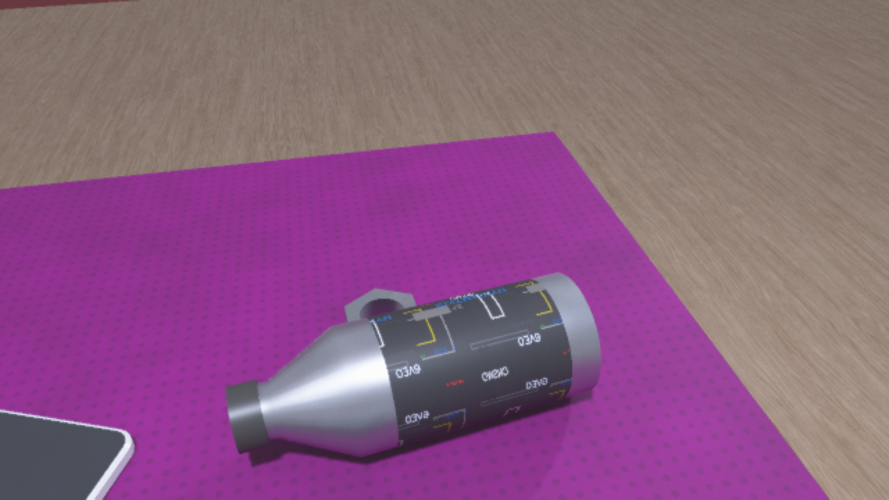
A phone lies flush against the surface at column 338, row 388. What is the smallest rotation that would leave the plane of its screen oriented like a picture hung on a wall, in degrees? 43 deg
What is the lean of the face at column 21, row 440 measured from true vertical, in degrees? 90 deg
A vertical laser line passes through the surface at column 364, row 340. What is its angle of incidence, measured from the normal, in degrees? 4 deg
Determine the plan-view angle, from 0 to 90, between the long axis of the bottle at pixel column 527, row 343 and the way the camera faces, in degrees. 71 deg
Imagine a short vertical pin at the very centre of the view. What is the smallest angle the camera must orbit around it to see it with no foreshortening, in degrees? 36 deg
